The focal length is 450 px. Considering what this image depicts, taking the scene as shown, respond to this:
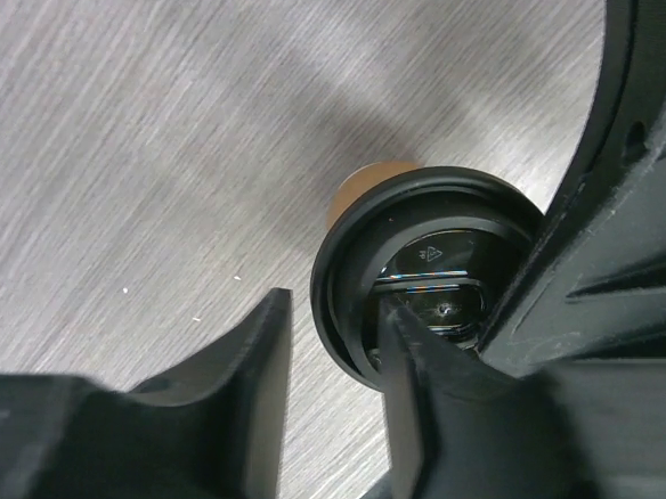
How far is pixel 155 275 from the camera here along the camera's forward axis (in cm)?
24.4

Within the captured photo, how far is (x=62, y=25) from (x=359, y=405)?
26.0 cm

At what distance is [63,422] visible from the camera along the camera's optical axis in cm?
3.3

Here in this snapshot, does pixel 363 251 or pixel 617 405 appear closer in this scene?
pixel 617 405

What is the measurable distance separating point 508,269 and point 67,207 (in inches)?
8.25

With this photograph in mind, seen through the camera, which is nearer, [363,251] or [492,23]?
[363,251]

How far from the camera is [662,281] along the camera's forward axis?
104 mm

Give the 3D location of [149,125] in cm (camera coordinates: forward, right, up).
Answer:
(21.7, -8.8, 6.0)

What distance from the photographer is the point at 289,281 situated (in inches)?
9.99

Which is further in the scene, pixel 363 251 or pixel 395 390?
pixel 363 251

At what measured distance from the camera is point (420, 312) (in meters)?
0.14

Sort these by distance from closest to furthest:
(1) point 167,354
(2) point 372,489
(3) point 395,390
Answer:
(3) point 395,390, (1) point 167,354, (2) point 372,489

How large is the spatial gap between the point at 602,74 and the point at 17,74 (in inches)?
9.17

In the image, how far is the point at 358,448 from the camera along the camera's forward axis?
304mm

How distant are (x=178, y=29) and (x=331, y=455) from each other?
269 mm

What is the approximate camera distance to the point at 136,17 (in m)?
0.20

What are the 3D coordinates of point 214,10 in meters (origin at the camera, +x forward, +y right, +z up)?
(0.201, -0.053, 0.108)

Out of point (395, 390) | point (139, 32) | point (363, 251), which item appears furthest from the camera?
point (139, 32)

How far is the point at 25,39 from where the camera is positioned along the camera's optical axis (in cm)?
19.8

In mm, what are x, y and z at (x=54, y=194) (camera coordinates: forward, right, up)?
(224, -138, 28)

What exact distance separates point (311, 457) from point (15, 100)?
265mm

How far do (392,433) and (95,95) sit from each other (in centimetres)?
19.8

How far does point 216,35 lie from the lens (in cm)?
20.5
